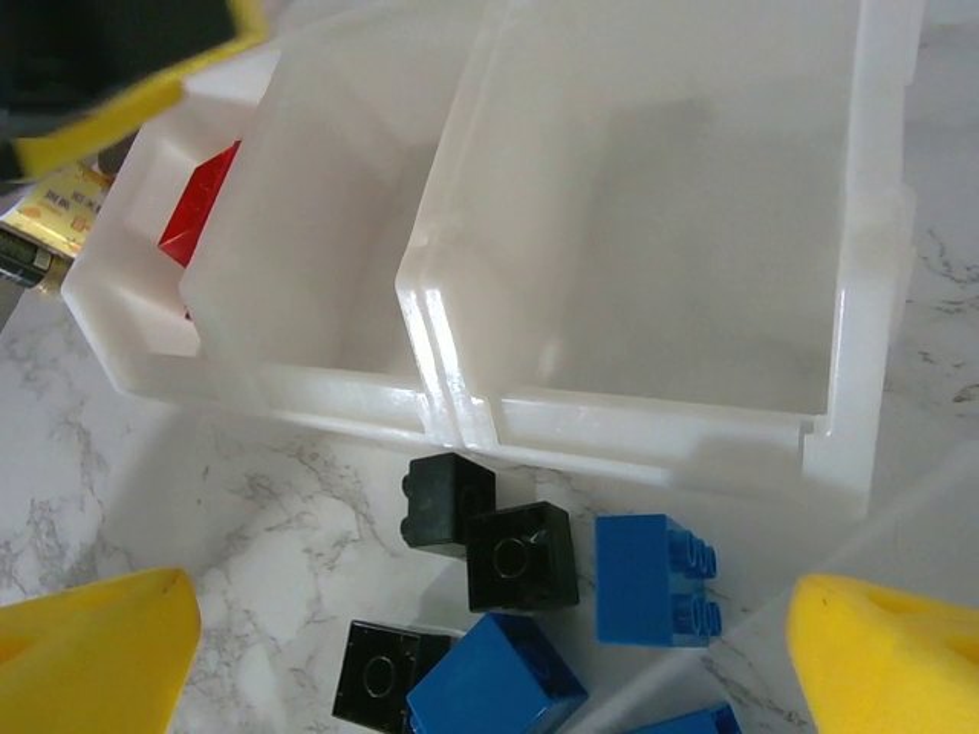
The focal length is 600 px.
A bar sliding in from the right side of the image would reach which one last, the marble or the blue plastic brick at (653, 565)?
a: the blue plastic brick b: the marble
b
If the camera faces along -z, as in OpenGL, which would have the larger z coordinate, the marble or the blue plastic brick at (653, 565)?
a: the marble b: the blue plastic brick
b
If this image were projected onto a thin translucent screen, which side of the blue plastic brick at (653, 565) would the marble seem to be on, right or left, to someone standing behind the screen?
a: left b: right
b
Is it correct to say that the marble sits farther from the camera than the blue plastic brick at (653, 565)?
a: no b: yes
b
